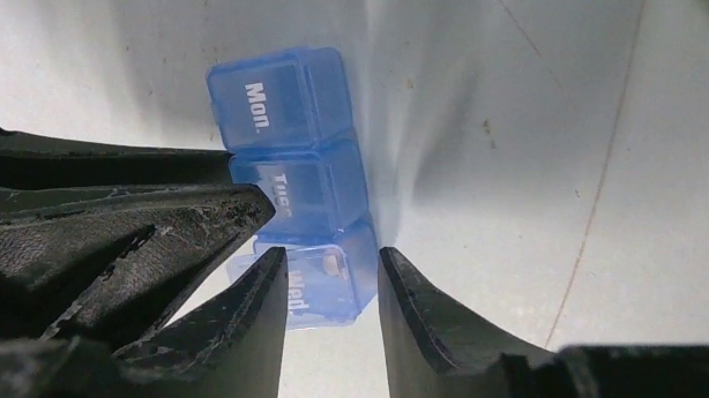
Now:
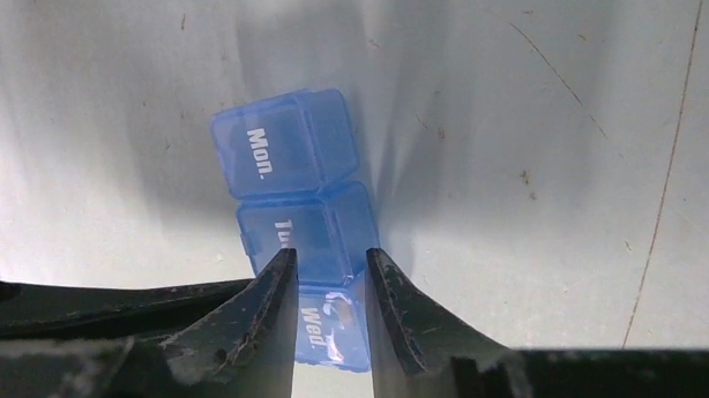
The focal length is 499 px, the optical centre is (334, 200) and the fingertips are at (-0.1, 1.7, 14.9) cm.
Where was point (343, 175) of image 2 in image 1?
[338, 132]
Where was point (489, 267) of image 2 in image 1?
[455, 214]
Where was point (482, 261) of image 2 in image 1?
[448, 208]
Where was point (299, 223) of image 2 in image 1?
[293, 177]
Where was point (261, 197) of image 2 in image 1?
[256, 151]
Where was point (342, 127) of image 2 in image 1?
[339, 85]
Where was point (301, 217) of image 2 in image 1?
[296, 171]
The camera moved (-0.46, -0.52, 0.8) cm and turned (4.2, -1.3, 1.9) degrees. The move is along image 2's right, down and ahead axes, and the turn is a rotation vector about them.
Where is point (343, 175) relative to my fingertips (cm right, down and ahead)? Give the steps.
In image 1: (338, 132)
Lens distortion: small
With the camera's turn undone = (338, 132) rotated by (-4.2, 1.3, -1.9) degrees = (348, 169)
Parallax in y = 169 − 175 = -6 px, too small to triangulate
Estimated depth ≈ 14.5 cm
Right of the camera = (x − centre x) × depth ÷ focal length = (343 − 334) × 14.5 ÷ 499 = 0.3 cm
Down from the camera = (y − centre y) × depth ÷ focal length = (175 − 200) × 14.5 ÷ 499 = -0.7 cm
From the fingertips = (right, down, depth) − fingertips = (0.3, -0.7, 14.5) − (-0.1, 1.7, 14.9) = (0.4, -2.4, -0.4) cm
Would the fingertips close on that exact spot? no
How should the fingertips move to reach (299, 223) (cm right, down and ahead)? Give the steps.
In image 1: (293, 177)
Lens distortion: small
With the camera's turn undone = (293, 177) rotated by (-4.2, 1.3, -1.9) degrees = (304, 215)
Parallax in y = 215 − 223 = -8 px, too small to triangulate
Estimated depth ≈ 14.8 cm
Right of the camera = (x − centre x) × depth ÷ focal length = (299 − 334) × 14.8 ÷ 499 = -1.0 cm
Down from the camera = (y − centre y) × depth ÷ focal length = (223 − 200) × 14.8 ÷ 499 = 0.7 cm
From the fingertips = (right, down, depth) − fingertips = (-1.0, 0.7, 14.8) − (-0.1, 1.7, 14.9) = (-0.9, -1.0, -0.1) cm
Would the fingertips close on that exact spot? maybe
